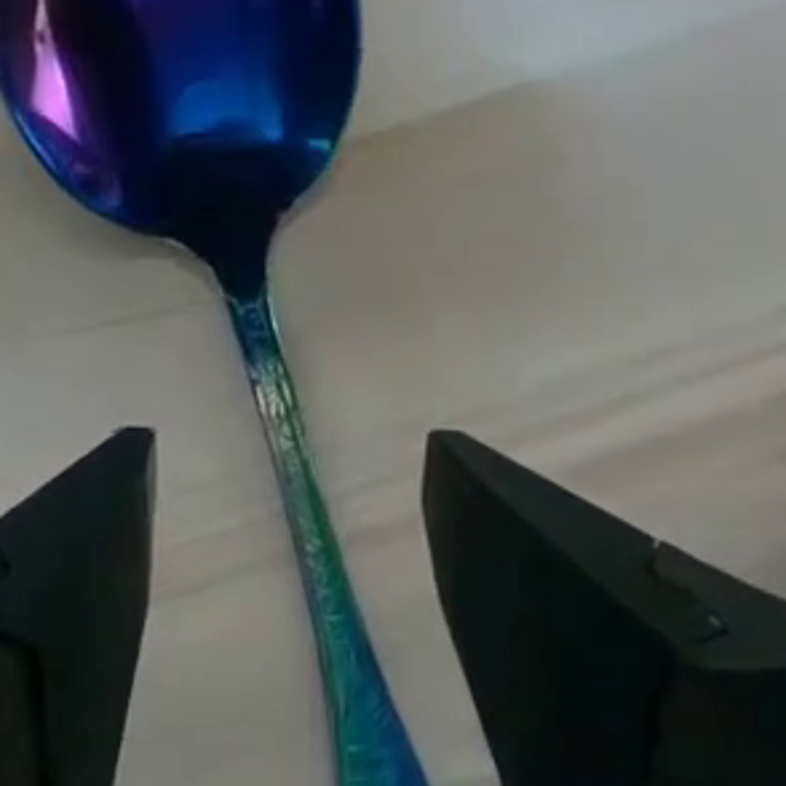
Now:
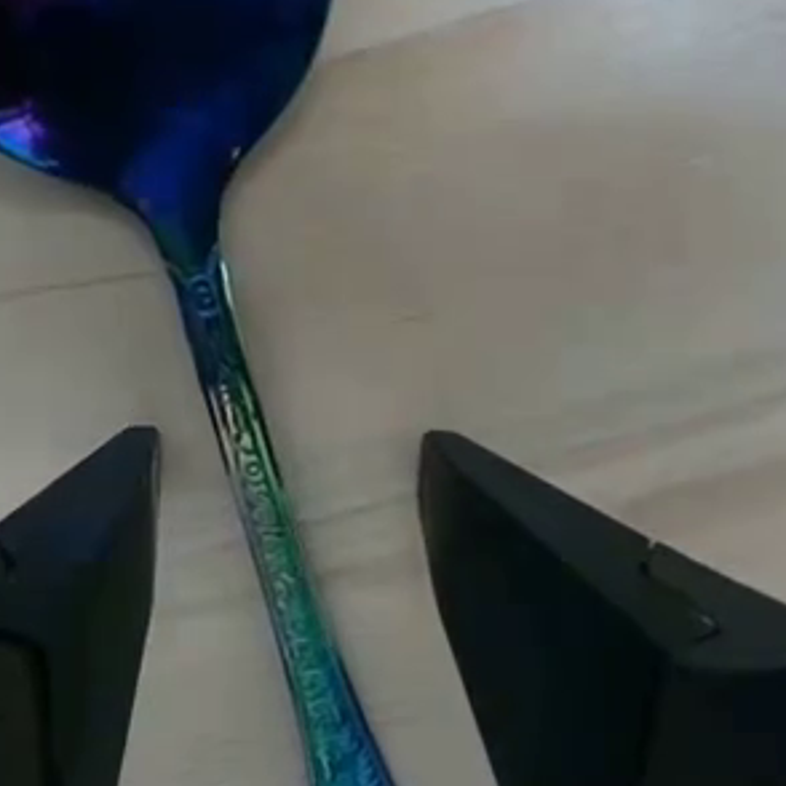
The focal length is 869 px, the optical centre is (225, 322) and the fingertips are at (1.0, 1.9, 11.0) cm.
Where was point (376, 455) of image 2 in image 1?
[392, 437]
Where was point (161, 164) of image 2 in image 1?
[219, 214]
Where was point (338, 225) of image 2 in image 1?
[363, 261]
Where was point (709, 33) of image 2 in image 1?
[644, 109]
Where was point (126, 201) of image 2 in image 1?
[189, 245]
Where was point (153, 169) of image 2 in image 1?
[212, 219]
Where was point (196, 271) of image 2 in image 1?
[248, 301]
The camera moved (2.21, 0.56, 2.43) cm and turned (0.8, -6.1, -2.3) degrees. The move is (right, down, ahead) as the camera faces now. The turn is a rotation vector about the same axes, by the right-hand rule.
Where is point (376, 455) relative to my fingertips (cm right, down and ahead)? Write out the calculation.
In image 1: (392, 437)
Lens distortion: small
Corrected for the turn = (392, 437) rotated by (-0.8, 6.1, 2.3) degrees = (486, 461)
Disparity in x = 486 − 376 = 110 px
Pixels from centre = 486 − 225 = 261 px
Depth = (focal length × move right − pixels from centre × move ahead) ÷ disparity = (869 × 2.21 − 261 × 2.43) ÷ 110 = (1920.49 − 634.23) ÷ 110 = 1286.26 ÷ 110 = 11.7 cm
Right of the camera = (x − centre x) × depth ÷ focal length = (376 − 225) × 11.7 ÷ 869 = 2.0 cm
Down from the camera = (y − centre y) × depth ÷ focal length = (455 − 322) × 11.7 ÷ 869 = 1.8 cm
Offset = (right, down, depth) − fingertips = (2.0, 1.8, 11.7) − (1.0, 1.9, 11.0) = (1.0, -0.1, 0.7) cm
Would the fingertips close on that exact spot? maybe
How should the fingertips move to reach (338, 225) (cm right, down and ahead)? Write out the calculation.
In image 1: (363, 261)
Lens distortion: small
Corrected for the turn = (363, 261) rotated by (-0.8, 6.1, 2.3) degrees = (462, 280)
Disparity in x = 462 − 338 = 124 px
Pixels from centre = 462 − 225 = 237 px
Depth = (focal length × move right − pixels from centre × move ahead) ÷ disparity = (869 × 2.21 − 237 × 2.43) ÷ 124 = (1920.49 − 575.91) ÷ 124 = 1344.58 ÷ 124 = 10.8 cm
Right of the camera = (x − centre x) × depth ÷ focal length = (338 − 225) × 10.8 ÷ 869 = 1.4 cm
Down from the camera = (y − centre y) × depth ÷ focal length = (225 − 322) × 10.8 ÷ 869 = -1.2 cm
Offset = (right, down, depth) − fingertips = (1.4, -1.2, 10.8) − (1.0, 1.9, 11.0) = (0.4, -3.1, -0.2) cm
Would the fingertips close on that exact spot? no
